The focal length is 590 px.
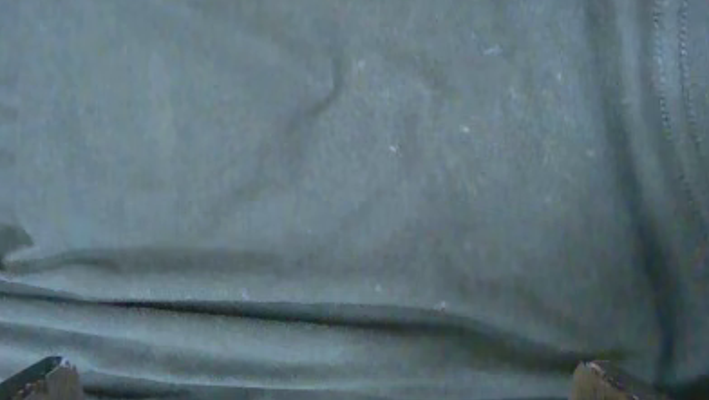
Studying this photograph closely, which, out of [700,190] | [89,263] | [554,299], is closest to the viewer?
[700,190]

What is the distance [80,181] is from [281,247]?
115 millimetres

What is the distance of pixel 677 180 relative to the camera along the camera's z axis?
0.657 ft

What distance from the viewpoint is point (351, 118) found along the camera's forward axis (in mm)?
235

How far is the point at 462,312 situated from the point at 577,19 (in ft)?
0.377

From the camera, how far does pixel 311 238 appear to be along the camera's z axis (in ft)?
0.818

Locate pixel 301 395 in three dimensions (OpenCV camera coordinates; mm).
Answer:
(-24, 86, 262)

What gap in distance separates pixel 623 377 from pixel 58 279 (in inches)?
11.41

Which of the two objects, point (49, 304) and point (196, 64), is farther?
point (49, 304)

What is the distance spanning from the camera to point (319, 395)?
25.9 cm

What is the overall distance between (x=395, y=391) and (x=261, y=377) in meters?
0.063

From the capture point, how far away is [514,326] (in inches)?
8.88

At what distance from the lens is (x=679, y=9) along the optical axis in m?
0.192

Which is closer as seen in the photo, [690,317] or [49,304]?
[690,317]

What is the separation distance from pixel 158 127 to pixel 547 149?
17.0 cm

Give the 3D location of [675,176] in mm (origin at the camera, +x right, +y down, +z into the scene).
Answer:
(107, -8, 200)

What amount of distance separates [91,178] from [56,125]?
0.034 meters

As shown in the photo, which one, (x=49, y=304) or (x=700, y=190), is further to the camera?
(x=49, y=304)

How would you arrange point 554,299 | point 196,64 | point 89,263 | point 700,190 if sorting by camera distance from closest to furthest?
1. point 700,190
2. point 554,299
3. point 196,64
4. point 89,263

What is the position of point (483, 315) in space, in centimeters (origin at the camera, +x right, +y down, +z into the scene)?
(4.9, 4.4, 22.9)

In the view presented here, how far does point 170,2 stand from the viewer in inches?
10.06

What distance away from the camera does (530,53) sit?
21.0cm

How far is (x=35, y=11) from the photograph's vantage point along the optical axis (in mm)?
283
